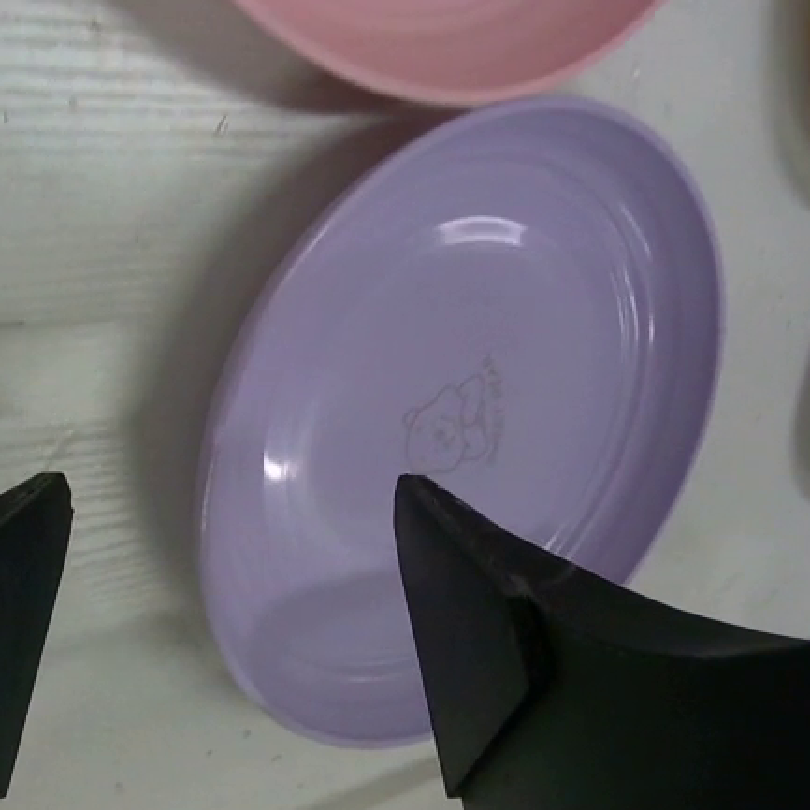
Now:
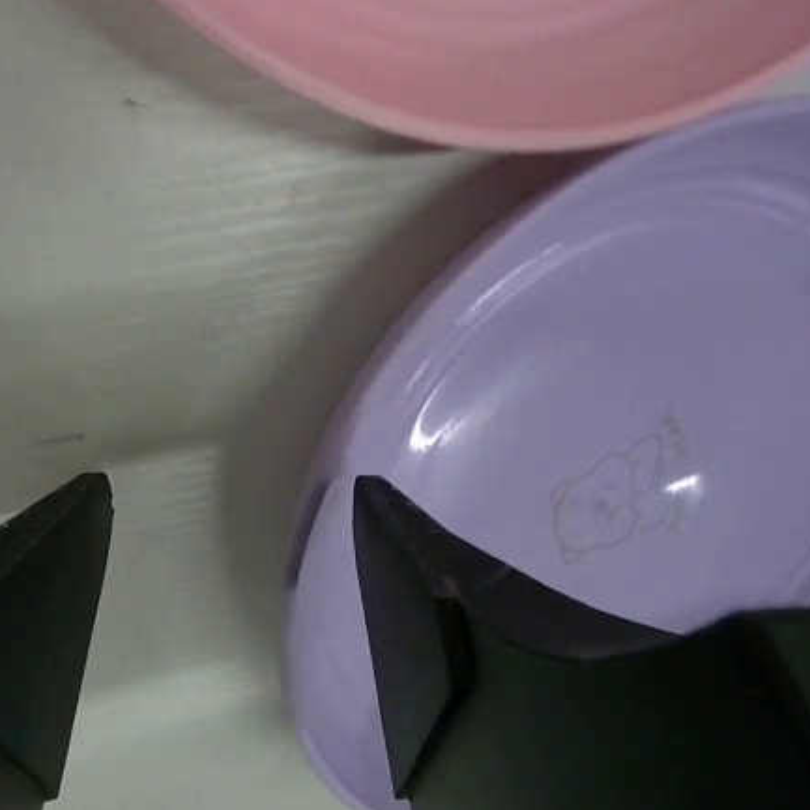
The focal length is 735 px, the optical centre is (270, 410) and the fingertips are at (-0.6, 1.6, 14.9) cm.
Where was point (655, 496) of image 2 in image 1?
[479, 430]
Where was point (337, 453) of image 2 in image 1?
[235, 378]
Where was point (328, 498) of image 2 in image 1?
[227, 429]
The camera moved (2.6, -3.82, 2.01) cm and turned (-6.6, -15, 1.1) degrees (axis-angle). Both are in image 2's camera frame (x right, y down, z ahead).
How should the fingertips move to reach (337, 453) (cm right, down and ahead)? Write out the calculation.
In image 1: (235, 378)
Lens distortion: small
Corrected for the turn = (235, 378) rotated by (6.6, 15, -1.1) degrees = (429, 289)
Shift in y = 289 − 453 = -164 px
Pixels from centre = 289 − 410 = -121 px
Depth = (focal length × move down − pixels from centre × move ahead) ÷ shift = (735 × (-3.82) − (-121) × 2.01) ÷ (-164) = (-2807.7 − (-243.21)) ÷ (-164) = -2564.49 ÷ (-164) = 15.6 cm
Right of the camera = (x − centre x) × depth ÷ focal length = (337 − 270) × 15.6 ÷ 735 = 1.4 cm
Down from the camera = (y − centre y) × depth ÷ focal length = (453 − 410) × 15.6 ÷ 735 = 0.9 cm
From the fingertips = (right, down, depth) − fingertips = (1.4, 0.9, 15.6) − (-0.6, 1.6, 14.9) = (2.0, -0.7, 0.7) cm
Is that point where the fingertips would close? maybe
